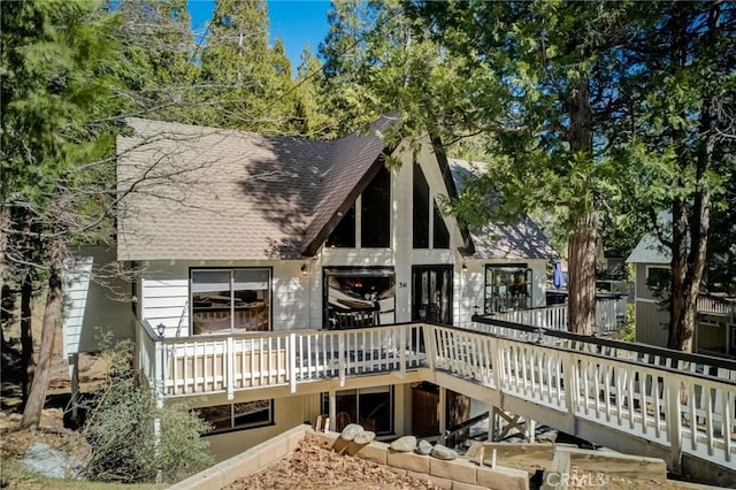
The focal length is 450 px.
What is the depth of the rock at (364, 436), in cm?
507.4
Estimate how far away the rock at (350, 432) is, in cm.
518.0
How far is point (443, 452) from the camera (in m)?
4.625
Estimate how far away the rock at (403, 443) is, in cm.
486.3
